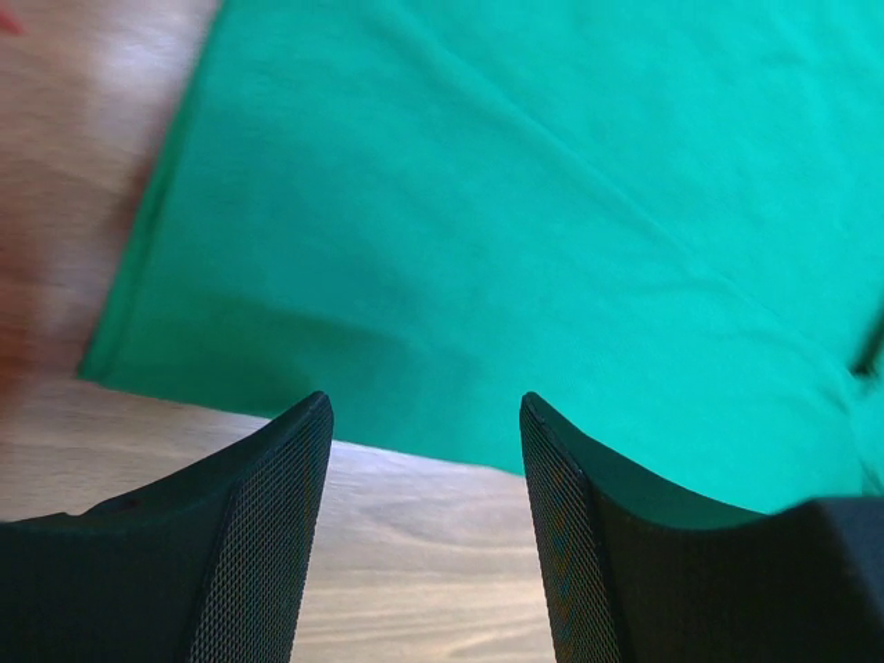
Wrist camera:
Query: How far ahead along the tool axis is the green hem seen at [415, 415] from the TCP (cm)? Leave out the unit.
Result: 2.1
